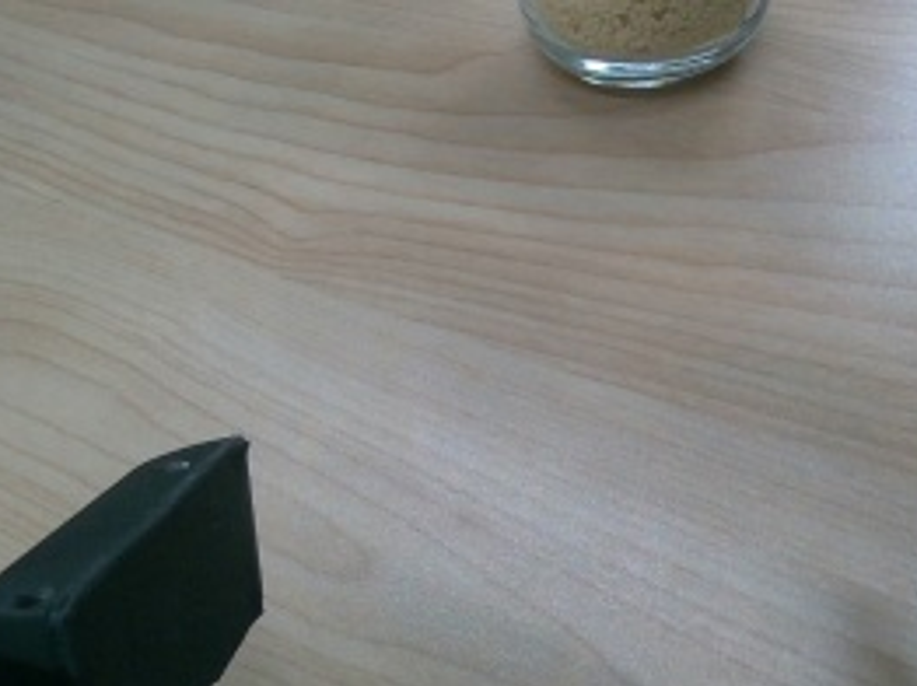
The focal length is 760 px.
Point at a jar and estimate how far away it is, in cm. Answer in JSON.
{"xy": [624, 43], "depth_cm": 16.6}
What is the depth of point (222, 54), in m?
0.211
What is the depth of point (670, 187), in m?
0.163
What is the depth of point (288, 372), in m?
0.147
